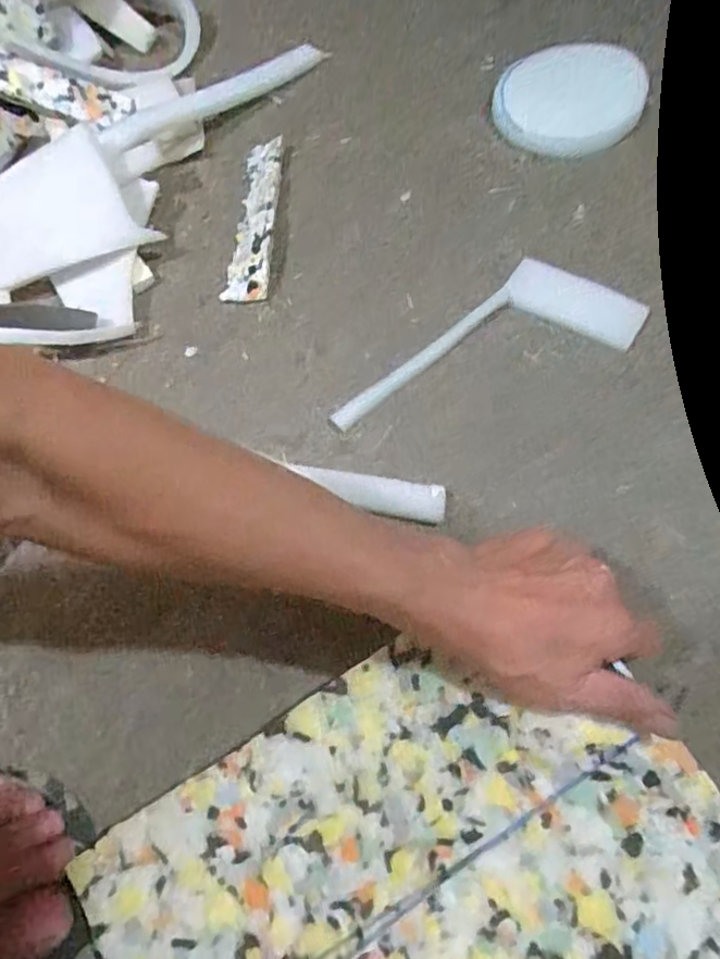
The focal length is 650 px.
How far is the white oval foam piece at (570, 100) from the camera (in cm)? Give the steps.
Opposite edges: (491, 98), (647, 98)
Real span ~ 15.3 cm
Span in the image = 647 - 491 = 156 px
Distance from the camera = focal length * real span / span in the image = 650 * 15.3 / 156 = 63.8 cm
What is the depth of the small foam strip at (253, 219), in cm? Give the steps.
Opposite edges: (276, 136), (242, 304)
Real span ~ 15.8 cm
Span in the image = sqrt((276 - 242)**2 + (304 - 136)**2) = 171 px
Distance from the camera = focal length * real span / span in the image = 650 * 15.8 / 171 = 60.1 cm
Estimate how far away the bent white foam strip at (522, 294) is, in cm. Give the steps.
Opposite edges: (333, 413), (644, 323)
Real span ~ 26.6 cm
Span in the image = sqrt((644 - 333)**2 + (413 - 323)**2) = 324 px
Distance from the camera = focal length * real span / span in the image = 650 * 26.6 / 324 = 53.4 cm
